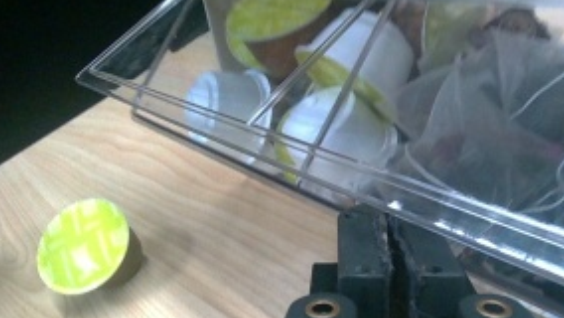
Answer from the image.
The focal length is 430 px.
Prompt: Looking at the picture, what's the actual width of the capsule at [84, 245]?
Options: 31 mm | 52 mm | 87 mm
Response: 52 mm

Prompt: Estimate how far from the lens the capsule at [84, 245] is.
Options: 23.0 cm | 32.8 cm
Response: 23.0 cm

